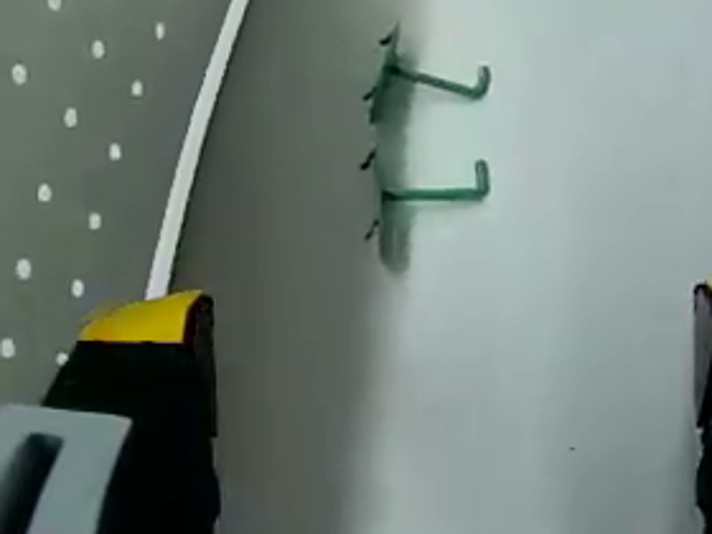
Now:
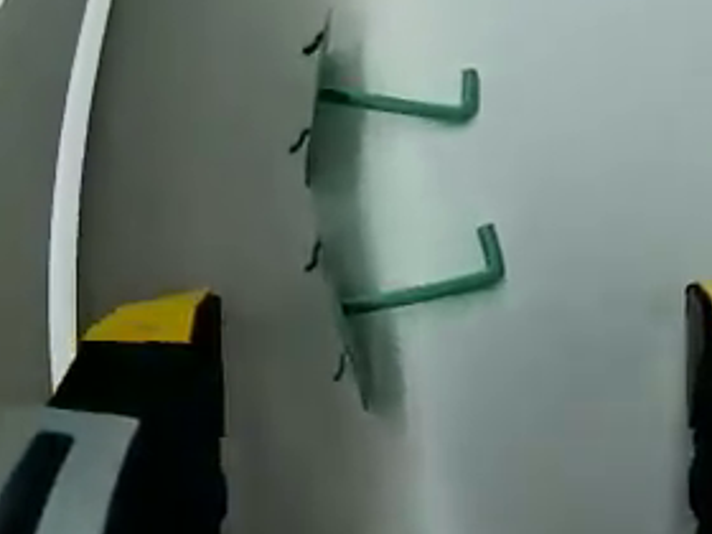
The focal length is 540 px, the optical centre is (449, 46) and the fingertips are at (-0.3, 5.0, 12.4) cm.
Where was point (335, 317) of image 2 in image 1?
[375, 198]
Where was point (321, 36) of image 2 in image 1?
[393, 34]
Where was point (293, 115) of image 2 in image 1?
[367, 80]
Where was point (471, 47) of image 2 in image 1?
[492, 51]
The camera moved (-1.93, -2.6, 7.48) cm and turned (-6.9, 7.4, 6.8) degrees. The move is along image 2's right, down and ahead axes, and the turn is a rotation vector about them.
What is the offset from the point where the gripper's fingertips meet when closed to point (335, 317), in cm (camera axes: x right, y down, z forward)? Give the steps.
In image 1: (375, 198)
Lens distortion: too large to triangulate
Depth by eye ≈ 11.7 cm
Right of the camera ≈ -2.8 cm
Down from the camera ≈ 6.6 cm
Offset = (right, down, depth) - fingertips = (-2.8, 6.6, 11.7) - (-0.3, 5.0, 12.4) = (-2.5, 1.6, -0.7) cm
Between the fingers? maybe
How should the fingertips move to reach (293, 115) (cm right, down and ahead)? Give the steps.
In image 1: (367, 80)
Lens distortion: small
With the camera's turn undone = (367, 80) rotated by (6.9, -7.4, -6.8) degrees = (295, 29)
Parallax in y = 29 - 115 = -86 px
Pixels from centre = 29 - 46 = -17 px
Depth = (focal length * move down - pixels from centre * move ahead) / parallax = (540 * (-2.6) - (-17) * 7.48) / (-86) = (-1404 - (-127.16)) / (-86) = -1276.84 / (-86) = 14.8 cm
Right of the camera ≈ -4.4 cm
Down from the camera ≈ 2.0 cm
Offset = (right, down, depth) - fingertips = (-4.4, 2.0, 14.8) - (-0.3, 5.0, 12.4) = (-4.1, -3.0, 2.4) cm
Between the fingers? no
